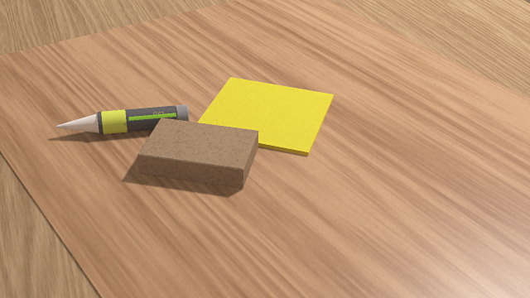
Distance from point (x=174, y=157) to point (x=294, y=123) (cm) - 11.9 cm
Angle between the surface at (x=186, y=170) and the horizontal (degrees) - 90°
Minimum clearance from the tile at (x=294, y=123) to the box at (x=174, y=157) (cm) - 0.4 cm
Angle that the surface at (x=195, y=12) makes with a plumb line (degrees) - 87°
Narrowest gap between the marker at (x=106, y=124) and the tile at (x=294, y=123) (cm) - 0.4 cm
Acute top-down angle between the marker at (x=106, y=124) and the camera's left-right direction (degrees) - 13°
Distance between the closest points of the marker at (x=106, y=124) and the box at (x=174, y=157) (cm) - 0.4 cm
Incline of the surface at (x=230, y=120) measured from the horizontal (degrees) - 0°
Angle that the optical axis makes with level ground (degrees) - 34°
